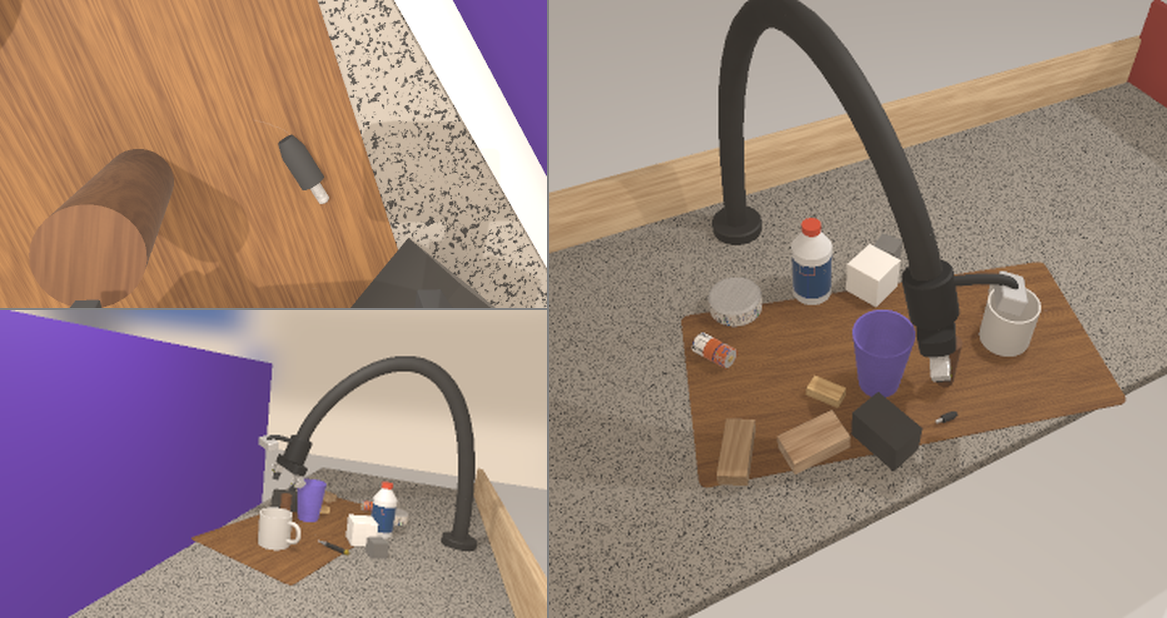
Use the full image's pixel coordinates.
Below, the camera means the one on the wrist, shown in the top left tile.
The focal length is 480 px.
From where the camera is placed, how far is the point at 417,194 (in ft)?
0.781

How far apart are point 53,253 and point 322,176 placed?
121 mm

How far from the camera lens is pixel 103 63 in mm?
210

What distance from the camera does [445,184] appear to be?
0.239 meters

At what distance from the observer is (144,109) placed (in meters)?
0.215

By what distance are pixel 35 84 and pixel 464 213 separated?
0.684ft

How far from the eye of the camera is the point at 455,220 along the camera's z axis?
24.3cm

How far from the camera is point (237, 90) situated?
0.218 metres

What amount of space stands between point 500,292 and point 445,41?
2.271 feet

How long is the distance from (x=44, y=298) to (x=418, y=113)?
194 mm

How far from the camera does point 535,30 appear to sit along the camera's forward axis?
690mm

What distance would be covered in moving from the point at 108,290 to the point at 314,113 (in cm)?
12.4

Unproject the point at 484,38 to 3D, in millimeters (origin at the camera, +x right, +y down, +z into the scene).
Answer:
(369, -202, 827)

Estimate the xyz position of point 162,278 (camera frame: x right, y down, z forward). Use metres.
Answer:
(-0.052, 0.059, 0.229)

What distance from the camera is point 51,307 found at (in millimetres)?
225

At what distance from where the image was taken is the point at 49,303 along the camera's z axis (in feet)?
0.737

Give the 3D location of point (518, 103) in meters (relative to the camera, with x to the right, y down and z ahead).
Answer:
(0.447, -0.093, 0.857)
